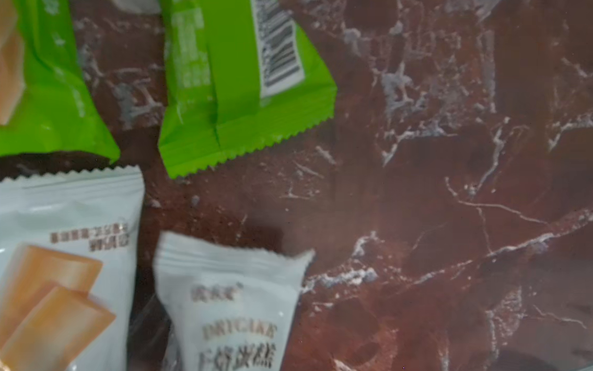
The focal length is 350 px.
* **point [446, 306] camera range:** 18.1 centimetres
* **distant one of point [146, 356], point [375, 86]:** Point [375, 86]
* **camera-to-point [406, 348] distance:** 17.4 centimetres
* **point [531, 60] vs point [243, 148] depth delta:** 7.1 centimetres
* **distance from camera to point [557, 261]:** 21.6 centimetres
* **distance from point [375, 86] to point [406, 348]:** 11.2 centimetres
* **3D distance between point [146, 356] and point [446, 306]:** 13.8 centimetres
